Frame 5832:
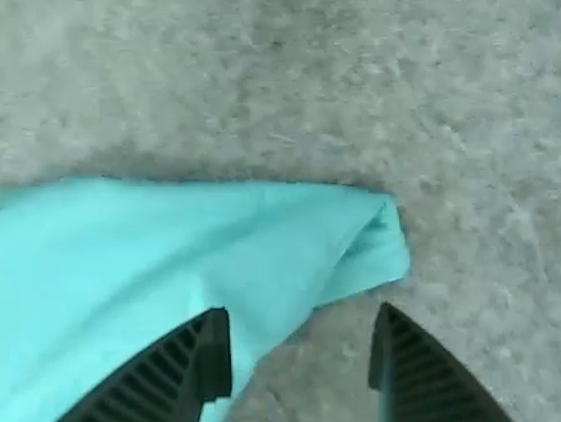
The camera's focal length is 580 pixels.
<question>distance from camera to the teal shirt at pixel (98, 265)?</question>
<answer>About 26.1 centimetres from the camera.</answer>
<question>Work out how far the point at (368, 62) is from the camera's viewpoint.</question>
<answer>About 27.2 centimetres.</answer>
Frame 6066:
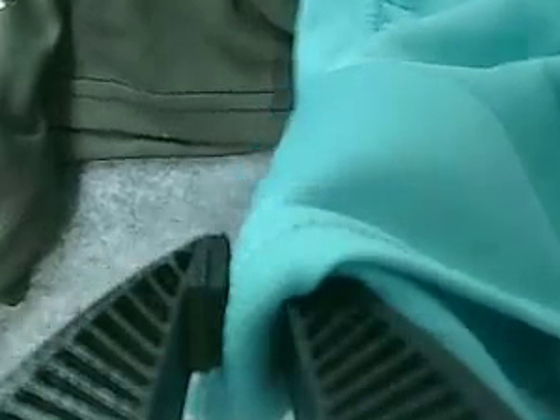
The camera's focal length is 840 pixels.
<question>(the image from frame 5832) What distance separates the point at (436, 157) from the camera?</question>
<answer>I'd say 27.1 centimetres.</answer>
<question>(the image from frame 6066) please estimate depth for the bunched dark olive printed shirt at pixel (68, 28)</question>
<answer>The camera is 28.0 centimetres from the bunched dark olive printed shirt at pixel (68, 28).</answer>
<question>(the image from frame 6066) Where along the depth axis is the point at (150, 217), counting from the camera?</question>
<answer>I'd say 29.9 centimetres.</answer>
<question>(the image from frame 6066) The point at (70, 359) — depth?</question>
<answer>It's about 10.5 centimetres away.</answer>
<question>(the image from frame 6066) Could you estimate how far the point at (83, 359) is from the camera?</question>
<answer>About 10.5 centimetres.</answer>
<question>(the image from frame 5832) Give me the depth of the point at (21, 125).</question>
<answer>Approximately 27.9 centimetres.</answer>
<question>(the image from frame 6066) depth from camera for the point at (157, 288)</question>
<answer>Its depth is about 12.1 centimetres.</answer>
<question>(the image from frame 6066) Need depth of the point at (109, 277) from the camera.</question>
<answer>Depth: 30.2 centimetres.</answer>
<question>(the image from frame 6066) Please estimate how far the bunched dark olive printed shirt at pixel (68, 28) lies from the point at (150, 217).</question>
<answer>Roughly 7.1 centimetres in a straight line.</answer>
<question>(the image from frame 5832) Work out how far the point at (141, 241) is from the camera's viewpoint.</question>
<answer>26.0 centimetres.</answer>
